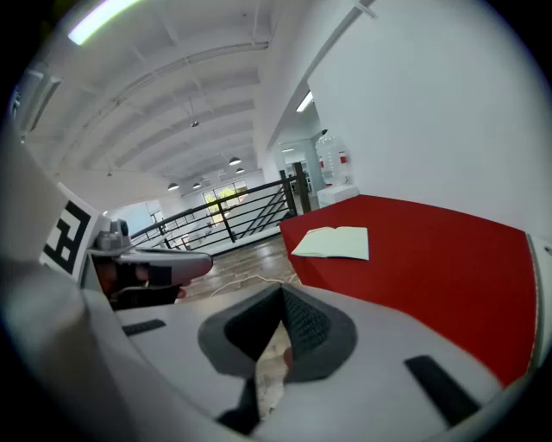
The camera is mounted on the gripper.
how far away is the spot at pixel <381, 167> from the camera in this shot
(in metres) 0.76 m
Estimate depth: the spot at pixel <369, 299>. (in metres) 0.25 m
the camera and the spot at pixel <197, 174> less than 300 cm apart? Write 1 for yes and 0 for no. 0
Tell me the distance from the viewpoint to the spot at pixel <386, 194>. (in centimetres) 80 cm
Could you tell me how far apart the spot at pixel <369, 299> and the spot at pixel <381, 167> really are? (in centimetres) 93 cm
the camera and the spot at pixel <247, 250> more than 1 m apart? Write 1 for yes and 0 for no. 1
